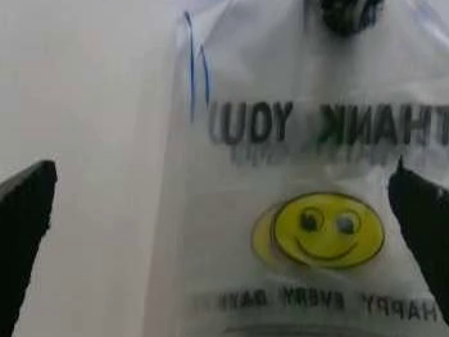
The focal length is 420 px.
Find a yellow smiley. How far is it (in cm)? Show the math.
Location: (326, 231)
Opposite edges: (253, 231), (382, 231)
Apparent size = 382 - 253 = 129 px
Actual size: about 13.3 cm
Distance from the camera = focal length * actual size / apparent size = 420 * 13.3 / 129 = 43.3 cm
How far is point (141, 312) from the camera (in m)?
0.45
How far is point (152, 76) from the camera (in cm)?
40.4
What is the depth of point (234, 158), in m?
0.39
